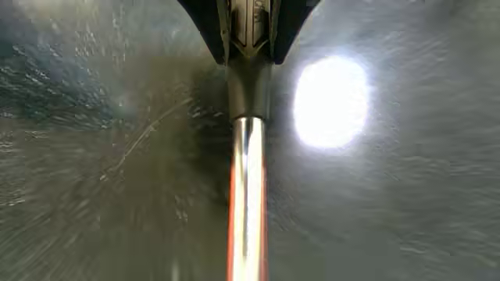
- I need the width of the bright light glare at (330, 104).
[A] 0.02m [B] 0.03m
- B
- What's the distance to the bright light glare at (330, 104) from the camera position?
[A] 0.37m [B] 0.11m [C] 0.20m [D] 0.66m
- B
